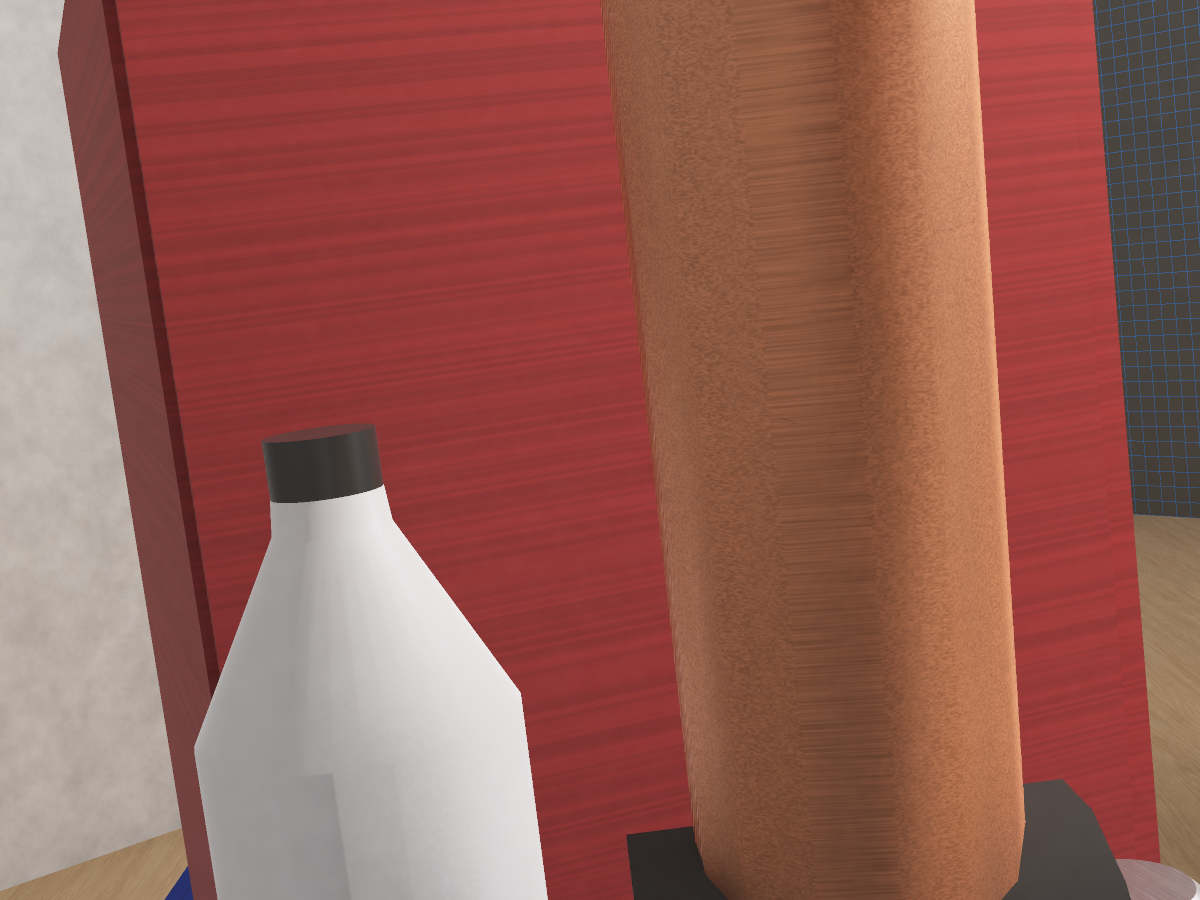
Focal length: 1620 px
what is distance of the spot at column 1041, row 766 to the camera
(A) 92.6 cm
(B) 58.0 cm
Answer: B
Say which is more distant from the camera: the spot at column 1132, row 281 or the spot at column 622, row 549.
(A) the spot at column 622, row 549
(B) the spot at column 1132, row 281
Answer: B
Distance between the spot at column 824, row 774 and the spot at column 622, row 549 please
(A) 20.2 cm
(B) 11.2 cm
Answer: A
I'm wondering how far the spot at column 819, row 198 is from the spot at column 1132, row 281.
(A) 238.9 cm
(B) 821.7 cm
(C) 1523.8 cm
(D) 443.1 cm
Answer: D
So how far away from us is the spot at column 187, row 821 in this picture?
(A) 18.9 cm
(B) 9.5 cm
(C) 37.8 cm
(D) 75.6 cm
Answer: D
